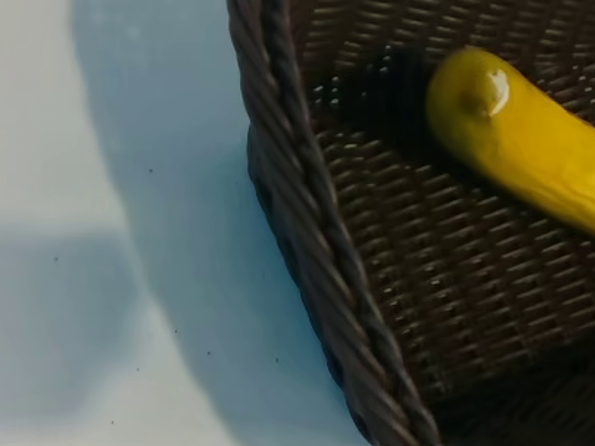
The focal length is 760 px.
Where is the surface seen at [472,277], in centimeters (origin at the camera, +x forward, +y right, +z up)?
(34.1, 7.9, -2.5)

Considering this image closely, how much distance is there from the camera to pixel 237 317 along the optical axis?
13.12 inches

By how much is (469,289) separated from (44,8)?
0.224 metres

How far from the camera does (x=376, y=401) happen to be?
8.89 inches

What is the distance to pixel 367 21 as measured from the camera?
1.047 ft

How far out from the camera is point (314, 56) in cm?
32.8

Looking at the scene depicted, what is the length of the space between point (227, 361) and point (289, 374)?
0.028 m

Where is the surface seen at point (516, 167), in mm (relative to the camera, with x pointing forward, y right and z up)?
(322, 94, 24)

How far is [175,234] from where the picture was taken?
33.6cm

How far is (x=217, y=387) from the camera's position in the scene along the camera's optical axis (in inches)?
12.73

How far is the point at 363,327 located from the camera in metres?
0.230

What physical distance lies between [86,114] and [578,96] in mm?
235

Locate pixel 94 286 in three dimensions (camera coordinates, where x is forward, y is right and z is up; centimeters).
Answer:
(32.1, -8.2, -2.6)

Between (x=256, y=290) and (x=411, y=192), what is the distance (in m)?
0.083

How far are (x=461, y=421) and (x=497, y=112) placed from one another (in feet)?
0.429

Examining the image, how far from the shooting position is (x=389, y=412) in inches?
8.84

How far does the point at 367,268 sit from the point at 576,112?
139 mm

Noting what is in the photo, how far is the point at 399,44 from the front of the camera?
0.341m
